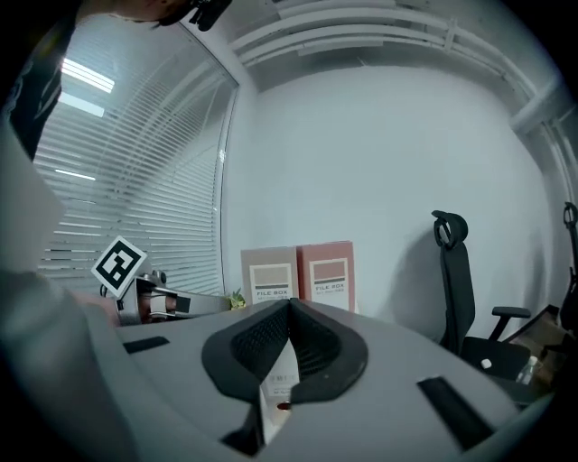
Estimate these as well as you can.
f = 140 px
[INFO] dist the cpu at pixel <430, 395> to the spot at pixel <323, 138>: can't see any cpu
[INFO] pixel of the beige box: <268, 280>
